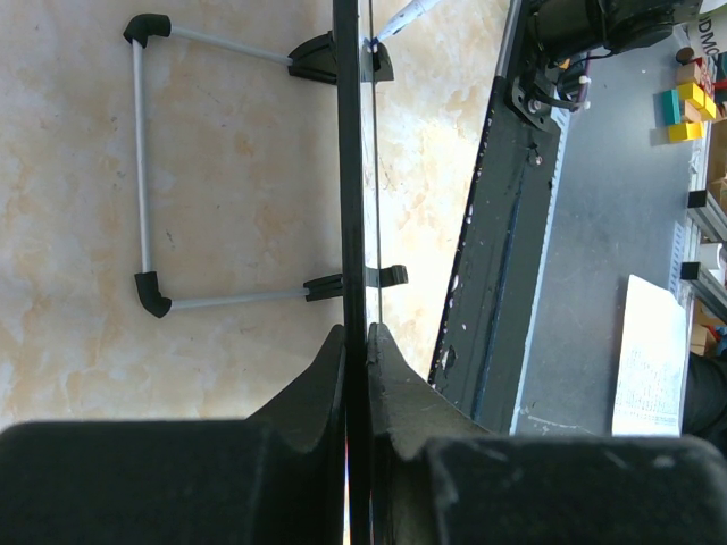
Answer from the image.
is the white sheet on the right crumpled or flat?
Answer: Flat
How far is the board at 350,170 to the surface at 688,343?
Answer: Straight line: 83.3 centimeters.
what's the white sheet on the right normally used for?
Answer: It's paper, normally used for writing or printing text on.
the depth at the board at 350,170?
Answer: 12.3 centimeters.
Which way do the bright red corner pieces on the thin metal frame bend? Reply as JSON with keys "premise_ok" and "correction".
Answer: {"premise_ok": false, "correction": "The corner pieces on the frame are black, not red."}
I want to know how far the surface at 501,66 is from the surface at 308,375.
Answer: Roughly 45.5 centimeters in a straight line.
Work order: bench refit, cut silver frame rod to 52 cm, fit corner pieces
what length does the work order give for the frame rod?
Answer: 52 cm
